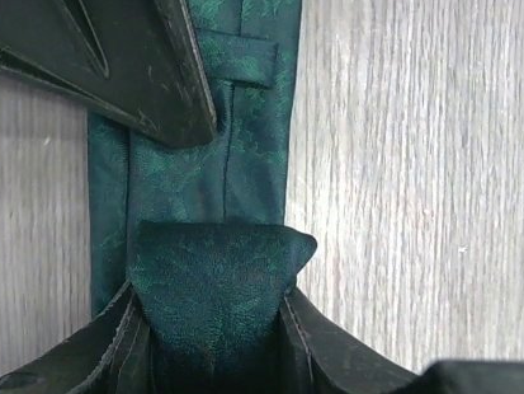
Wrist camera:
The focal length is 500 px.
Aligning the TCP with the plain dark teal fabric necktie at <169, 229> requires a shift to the left.
